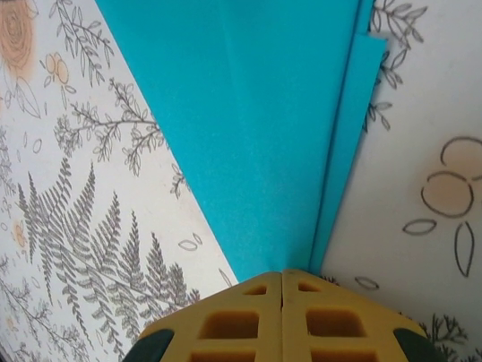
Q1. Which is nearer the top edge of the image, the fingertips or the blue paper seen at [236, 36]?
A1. the blue paper seen at [236, 36]

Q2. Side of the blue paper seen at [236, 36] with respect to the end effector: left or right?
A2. left

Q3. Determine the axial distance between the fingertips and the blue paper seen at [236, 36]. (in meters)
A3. about 0.024 meters

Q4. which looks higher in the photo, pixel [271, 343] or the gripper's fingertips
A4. the gripper's fingertips

